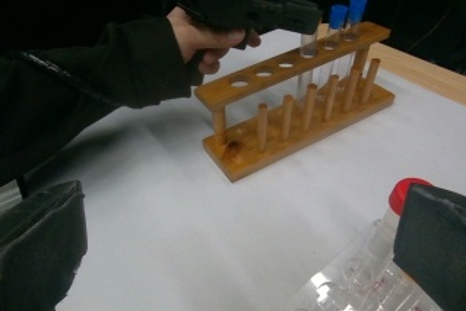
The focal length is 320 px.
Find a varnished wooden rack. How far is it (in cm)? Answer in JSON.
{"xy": [244, 146], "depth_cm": 35.9}
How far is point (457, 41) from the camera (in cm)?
134.2
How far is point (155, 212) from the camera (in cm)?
32.6
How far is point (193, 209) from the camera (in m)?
0.323
